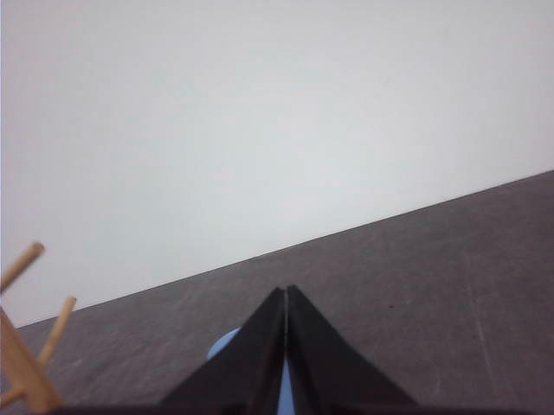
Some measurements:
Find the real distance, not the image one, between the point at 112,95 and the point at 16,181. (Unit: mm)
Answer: 287 mm.
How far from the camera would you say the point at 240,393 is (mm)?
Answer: 70 mm.
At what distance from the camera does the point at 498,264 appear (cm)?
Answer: 49.5 cm.
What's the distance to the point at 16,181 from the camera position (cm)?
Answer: 80.1 cm.
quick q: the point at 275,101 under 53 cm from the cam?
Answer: No.
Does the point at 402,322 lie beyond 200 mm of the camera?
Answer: Yes.
